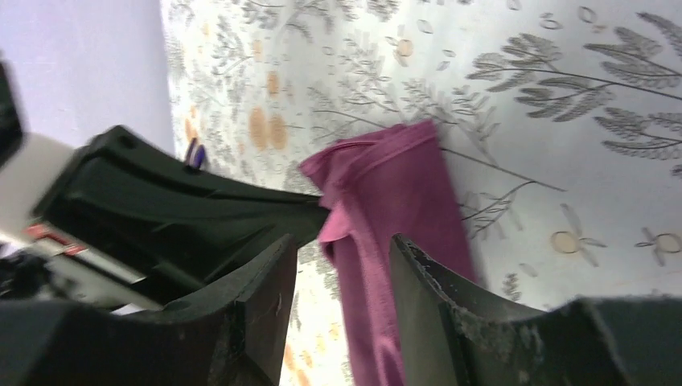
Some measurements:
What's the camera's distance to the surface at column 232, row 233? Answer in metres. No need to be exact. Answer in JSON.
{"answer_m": 0.18}
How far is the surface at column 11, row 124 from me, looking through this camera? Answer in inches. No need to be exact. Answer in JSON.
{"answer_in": 6}
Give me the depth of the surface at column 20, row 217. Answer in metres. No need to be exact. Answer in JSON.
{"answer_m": 0.14}
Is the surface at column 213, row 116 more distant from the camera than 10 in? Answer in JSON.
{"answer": true}
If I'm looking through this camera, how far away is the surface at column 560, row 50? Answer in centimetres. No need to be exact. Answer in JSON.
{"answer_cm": 11}
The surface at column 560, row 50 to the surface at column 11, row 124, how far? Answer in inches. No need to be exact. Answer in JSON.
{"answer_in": 8}
